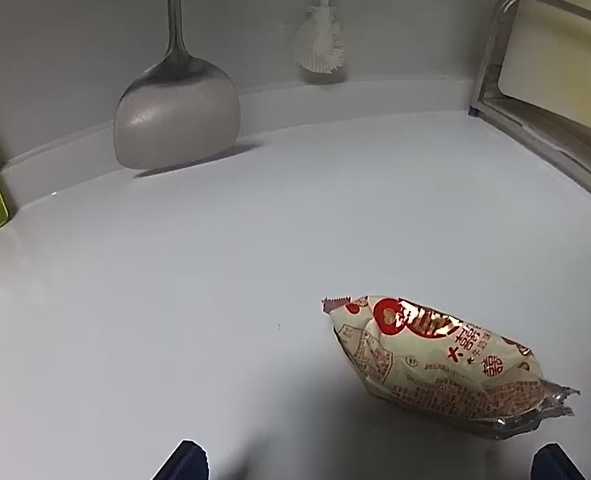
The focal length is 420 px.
The depth at point x=36, y=385 is 6.8 inches.
Of the two, point x=475, y=56 and point x=291, y=338, the farther is point x=475, y=56.
The photo places point x=296, y=352 at a depth of 7.4 inches.
Point x=44, y=235 is at a depth of 10.7 inches.
In this image, the depth of point x=325, y=478 is roughly 5.5 inches.
